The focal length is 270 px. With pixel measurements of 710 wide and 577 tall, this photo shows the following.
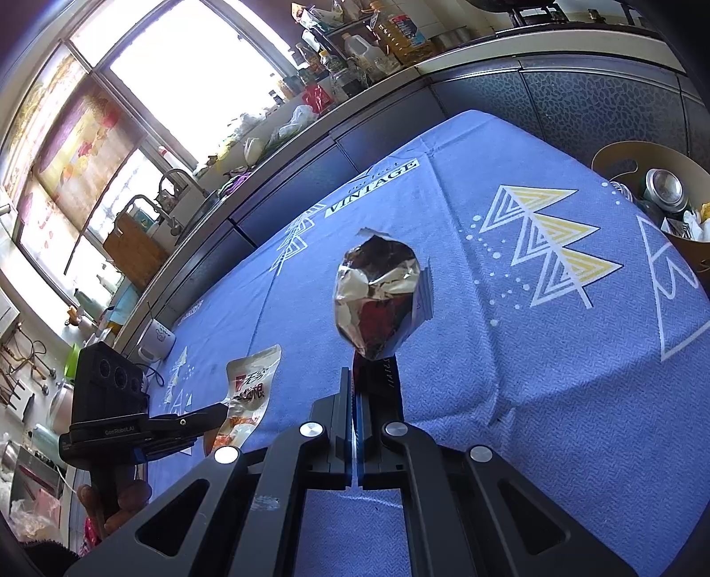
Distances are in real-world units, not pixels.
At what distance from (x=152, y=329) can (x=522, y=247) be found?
75.7 cm

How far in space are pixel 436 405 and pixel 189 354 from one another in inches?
19.44

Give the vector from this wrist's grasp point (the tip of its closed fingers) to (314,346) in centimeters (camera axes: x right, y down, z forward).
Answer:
(-3.4, 0.0, 11.8)

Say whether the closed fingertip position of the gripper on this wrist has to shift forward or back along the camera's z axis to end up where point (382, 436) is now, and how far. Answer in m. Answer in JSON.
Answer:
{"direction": "back", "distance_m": 0.051}

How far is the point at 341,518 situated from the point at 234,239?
0.780 meters

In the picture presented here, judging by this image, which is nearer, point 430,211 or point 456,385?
point 456,385

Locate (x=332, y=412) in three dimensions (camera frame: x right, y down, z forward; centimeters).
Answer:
(-0.7, 3.8, 9.2)

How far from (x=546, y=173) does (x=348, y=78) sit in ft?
3.460

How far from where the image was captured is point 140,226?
3.386ft

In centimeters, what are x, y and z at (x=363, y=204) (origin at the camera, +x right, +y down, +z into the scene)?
(1.7, -14.4, 36.6)

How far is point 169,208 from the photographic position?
1.063m

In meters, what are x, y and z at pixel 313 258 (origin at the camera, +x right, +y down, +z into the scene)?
(-0.050, -0.064, 0.354)

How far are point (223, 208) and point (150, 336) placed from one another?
16.17 inches

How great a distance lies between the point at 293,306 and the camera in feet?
1.027

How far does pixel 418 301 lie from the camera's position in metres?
0.084

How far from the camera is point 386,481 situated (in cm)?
6.8

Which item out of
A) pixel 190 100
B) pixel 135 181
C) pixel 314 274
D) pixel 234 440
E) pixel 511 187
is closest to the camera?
pixel 234 440

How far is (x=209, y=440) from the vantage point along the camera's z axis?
0.183 meters

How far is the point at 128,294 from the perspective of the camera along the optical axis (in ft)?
3.473

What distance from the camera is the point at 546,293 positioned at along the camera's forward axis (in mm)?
138

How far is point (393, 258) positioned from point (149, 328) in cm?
71.6

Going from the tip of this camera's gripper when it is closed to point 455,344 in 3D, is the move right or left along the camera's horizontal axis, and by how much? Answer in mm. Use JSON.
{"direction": "right", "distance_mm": 65}

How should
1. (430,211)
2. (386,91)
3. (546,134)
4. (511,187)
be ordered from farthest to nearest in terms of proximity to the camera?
(386,91)
(546,134)
(430,211)
(511,187)

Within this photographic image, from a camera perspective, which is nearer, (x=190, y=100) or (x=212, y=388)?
(x=212, y=388)

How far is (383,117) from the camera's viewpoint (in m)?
0.670

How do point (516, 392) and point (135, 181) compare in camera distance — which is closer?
point (516, 392)

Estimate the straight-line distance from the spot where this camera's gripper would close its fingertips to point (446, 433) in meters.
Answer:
0.063
